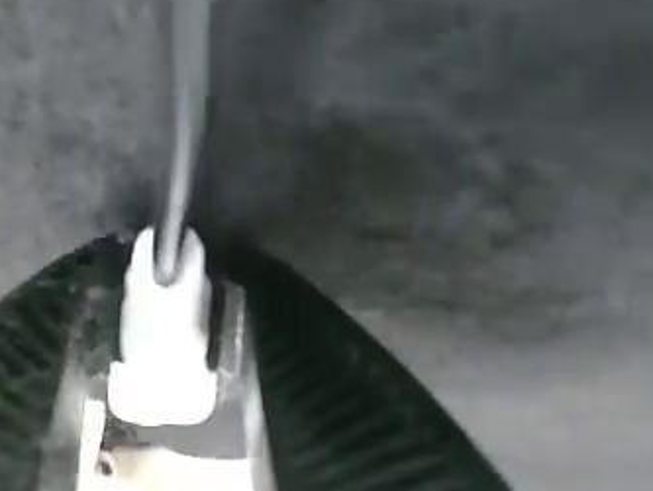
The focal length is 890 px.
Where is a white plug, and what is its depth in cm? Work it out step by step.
Location: (163, 383)
Edges: (122, 327), (208, 327)
Size in the image = 208 - 122 = 86 px
True size ~ 1.2 cm
Distance = focal length * true size / size in the image = 890 * 1.2 / 86 = 12.4 cm
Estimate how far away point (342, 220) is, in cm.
11.5
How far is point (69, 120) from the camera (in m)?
0.106
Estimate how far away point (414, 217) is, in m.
0.111
